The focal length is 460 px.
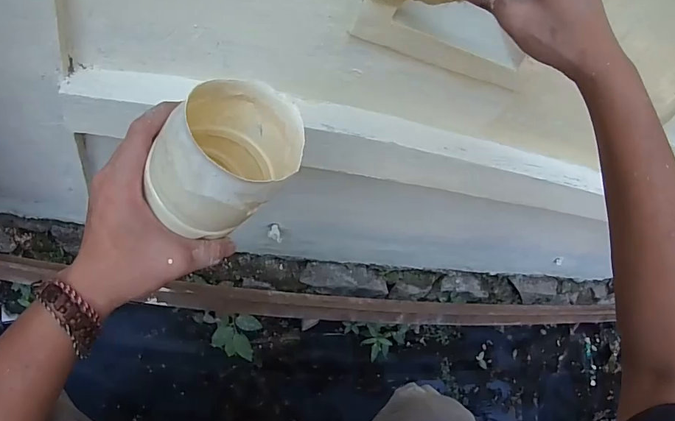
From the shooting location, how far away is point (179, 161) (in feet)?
0.796

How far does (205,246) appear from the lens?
30.0 centimetres

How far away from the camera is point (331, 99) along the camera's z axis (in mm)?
493

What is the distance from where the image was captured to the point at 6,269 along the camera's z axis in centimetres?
53.2

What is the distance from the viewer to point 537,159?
567 millimetres

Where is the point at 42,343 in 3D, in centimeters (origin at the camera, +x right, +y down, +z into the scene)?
(-17.9, 8.2, 22.6)

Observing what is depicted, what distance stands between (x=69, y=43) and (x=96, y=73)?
0.147 feet

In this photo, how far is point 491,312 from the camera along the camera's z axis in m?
0.802

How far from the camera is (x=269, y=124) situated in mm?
312

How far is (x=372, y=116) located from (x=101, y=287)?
0.346 m

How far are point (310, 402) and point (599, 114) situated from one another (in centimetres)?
90.6

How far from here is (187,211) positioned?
266 millimetres

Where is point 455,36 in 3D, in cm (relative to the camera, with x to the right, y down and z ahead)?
(11.3, -16.4, 39.8)

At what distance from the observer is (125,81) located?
41.8 centimetres

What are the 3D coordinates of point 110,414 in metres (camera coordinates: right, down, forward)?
(-0.468, 0.431, 0.795)
